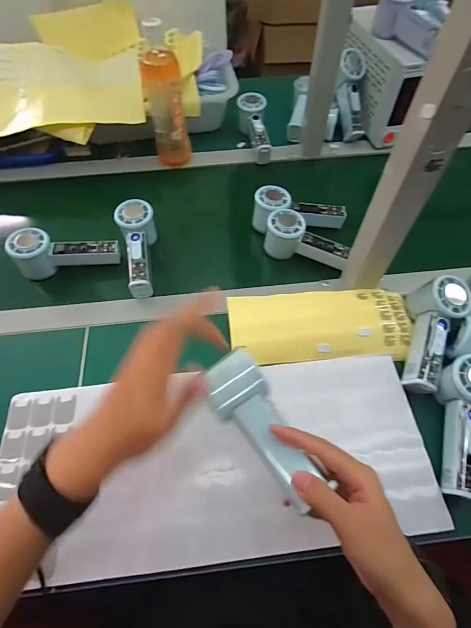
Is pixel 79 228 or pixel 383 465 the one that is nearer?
pixel 383 465

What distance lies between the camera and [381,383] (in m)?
0.419

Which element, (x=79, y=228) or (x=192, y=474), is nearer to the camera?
(x=192, y=474)

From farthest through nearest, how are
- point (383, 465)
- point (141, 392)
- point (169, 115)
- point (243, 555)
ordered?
point (169, 115)
point (383, 465)
point (243, 555)
point (141, 392)

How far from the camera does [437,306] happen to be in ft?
1.424

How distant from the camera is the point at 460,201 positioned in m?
0.735

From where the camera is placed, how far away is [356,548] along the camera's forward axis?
9.85 inches

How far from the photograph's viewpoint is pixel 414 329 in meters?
0.456

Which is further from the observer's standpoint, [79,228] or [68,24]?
[79,228]

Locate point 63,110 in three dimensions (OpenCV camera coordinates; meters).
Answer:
(-0.291, -0.344, 0.579)

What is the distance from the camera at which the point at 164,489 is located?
36.4 centimetres

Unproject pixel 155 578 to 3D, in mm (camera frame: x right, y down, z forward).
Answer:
(-77, 255, 332)

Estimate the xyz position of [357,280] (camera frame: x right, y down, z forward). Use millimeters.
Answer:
(164, -45, 461)

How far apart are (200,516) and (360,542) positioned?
0.169 meters

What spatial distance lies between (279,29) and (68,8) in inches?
62.77

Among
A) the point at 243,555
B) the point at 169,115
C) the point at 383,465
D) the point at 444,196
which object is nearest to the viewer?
the point at 243,555

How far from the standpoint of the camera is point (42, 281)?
21.19 inches

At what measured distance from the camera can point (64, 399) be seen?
41.6 centimetres

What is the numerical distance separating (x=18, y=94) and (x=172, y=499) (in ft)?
2.332

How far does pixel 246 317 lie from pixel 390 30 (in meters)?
0.571

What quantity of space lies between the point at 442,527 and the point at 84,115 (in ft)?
2.494

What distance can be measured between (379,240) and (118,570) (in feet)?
1.460

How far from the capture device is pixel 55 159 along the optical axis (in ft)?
2.216
